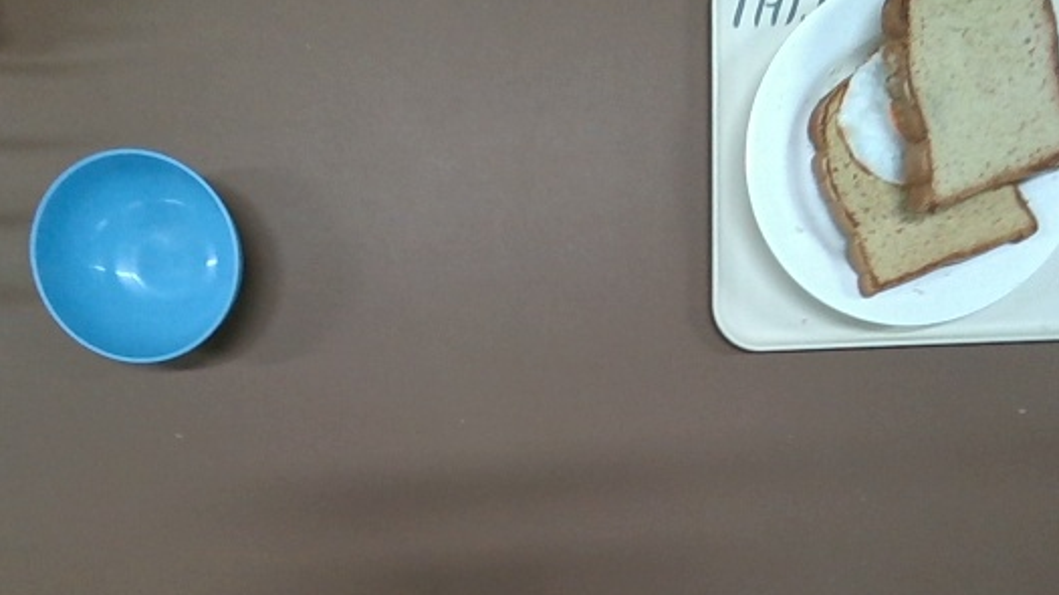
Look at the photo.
Operator: need width of the egg slice at column 876, row 144
I need it in mm.
Robot: 31 mm
Operator: what length is the egg slice at column 876, row 144
I need it in mm.
Robot: 71 mm
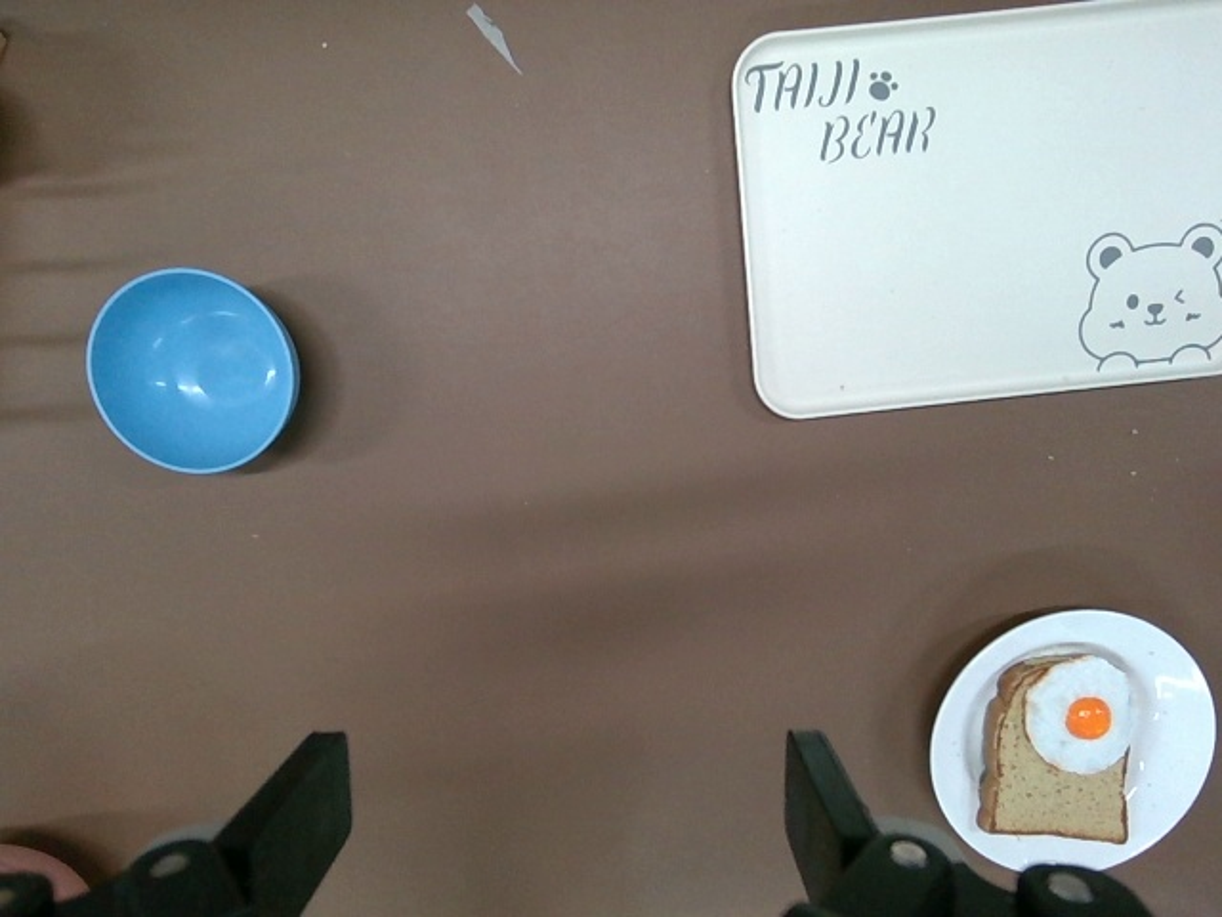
Operator: need width of the fried egg
I need it in mm.
Robot: 81 mm
